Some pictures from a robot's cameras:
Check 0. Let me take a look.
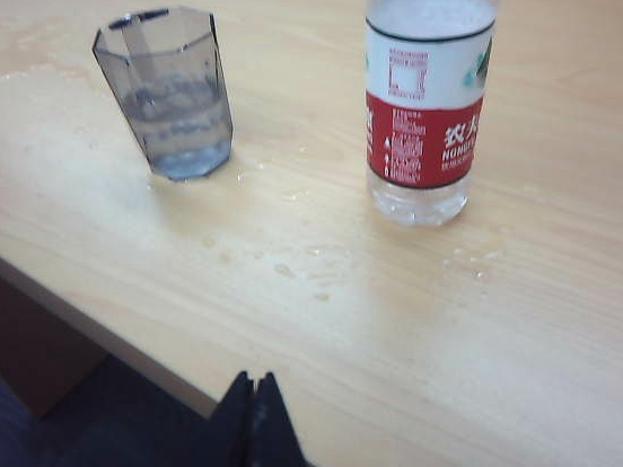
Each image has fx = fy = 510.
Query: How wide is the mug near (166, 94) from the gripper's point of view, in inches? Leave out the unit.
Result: 2.9
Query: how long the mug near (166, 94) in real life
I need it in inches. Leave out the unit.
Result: 4.7
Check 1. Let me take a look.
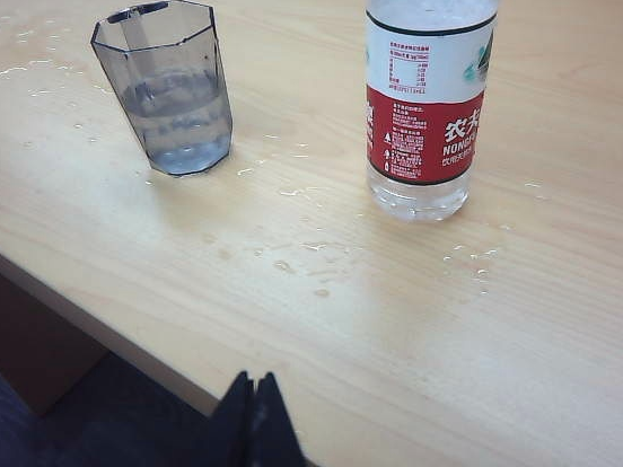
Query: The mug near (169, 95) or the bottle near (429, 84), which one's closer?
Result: bottle
